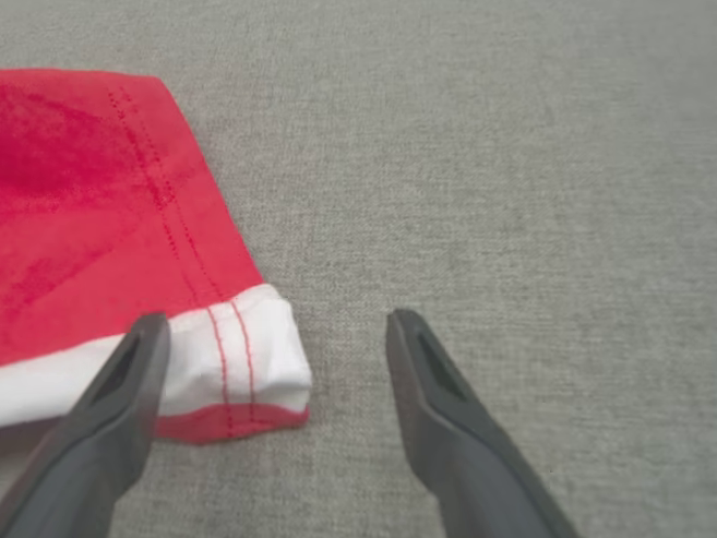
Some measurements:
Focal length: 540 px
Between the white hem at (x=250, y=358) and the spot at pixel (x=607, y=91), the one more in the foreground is the white hem at (x=250, y=358).
